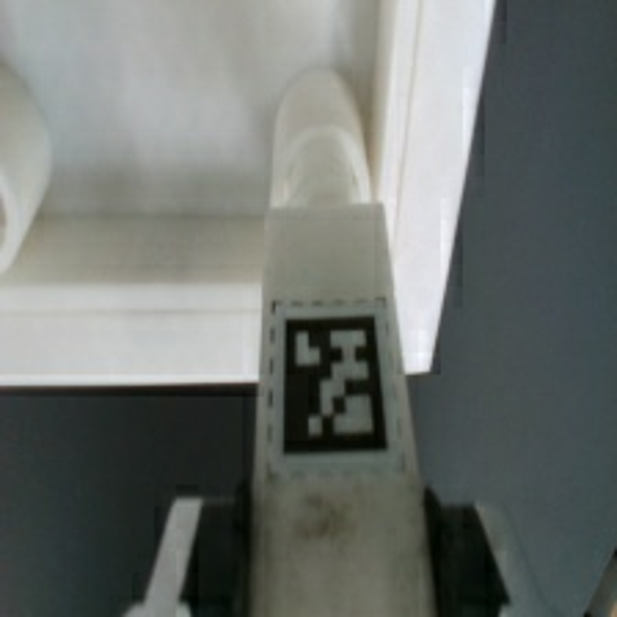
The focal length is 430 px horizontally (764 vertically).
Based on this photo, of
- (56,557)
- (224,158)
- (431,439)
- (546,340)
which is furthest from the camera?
(56,557)

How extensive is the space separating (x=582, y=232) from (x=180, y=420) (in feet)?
0.631

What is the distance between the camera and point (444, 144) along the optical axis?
0.139 metres

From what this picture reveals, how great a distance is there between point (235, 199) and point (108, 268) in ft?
0.158

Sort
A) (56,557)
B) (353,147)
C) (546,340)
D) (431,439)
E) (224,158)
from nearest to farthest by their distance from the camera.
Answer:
(353,147)
(224,158)
(546,340)
(431,439)
(56,557)

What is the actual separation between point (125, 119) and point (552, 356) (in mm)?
201

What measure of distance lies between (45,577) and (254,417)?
151 mm

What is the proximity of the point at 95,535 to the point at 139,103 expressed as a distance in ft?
0.528

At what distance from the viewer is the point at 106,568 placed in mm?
262

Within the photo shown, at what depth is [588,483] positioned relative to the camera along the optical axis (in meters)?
0.254

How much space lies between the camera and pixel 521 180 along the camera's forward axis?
17.8 centimetres

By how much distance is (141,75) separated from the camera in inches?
6.02

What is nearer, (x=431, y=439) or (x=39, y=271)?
(x=39, y=271)

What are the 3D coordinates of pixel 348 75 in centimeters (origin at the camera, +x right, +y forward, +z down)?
(1.3, 15.5, -4.6)

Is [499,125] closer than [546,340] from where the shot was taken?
Yes

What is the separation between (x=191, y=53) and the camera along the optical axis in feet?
0.495

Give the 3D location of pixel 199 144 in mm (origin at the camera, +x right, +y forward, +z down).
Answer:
(-42, 163, -33)

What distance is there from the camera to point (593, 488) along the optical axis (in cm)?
25.6

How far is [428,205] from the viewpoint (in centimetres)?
14.7

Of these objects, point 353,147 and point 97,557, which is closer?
point 353,147

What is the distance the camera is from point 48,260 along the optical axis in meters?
0.160

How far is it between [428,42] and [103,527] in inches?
8.86

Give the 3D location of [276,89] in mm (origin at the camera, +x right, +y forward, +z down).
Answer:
(-13, 156, -43)
